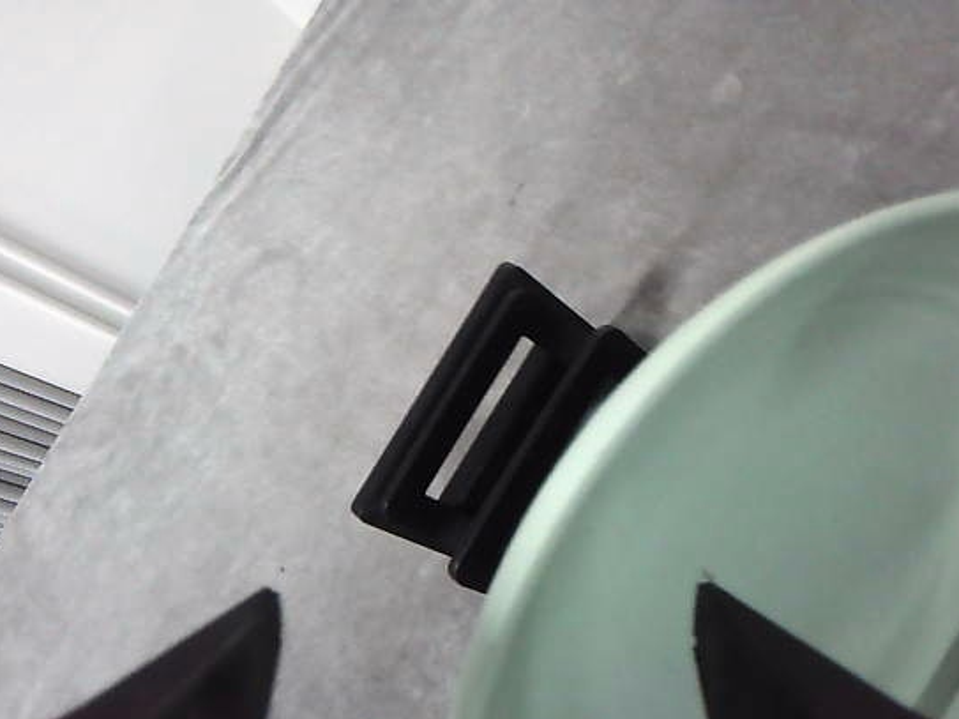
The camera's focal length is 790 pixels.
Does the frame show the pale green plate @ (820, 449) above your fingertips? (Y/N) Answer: Y
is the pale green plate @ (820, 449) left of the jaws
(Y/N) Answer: N
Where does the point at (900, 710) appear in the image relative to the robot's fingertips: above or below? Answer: below
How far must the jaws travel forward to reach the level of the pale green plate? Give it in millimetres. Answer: about 42 mm
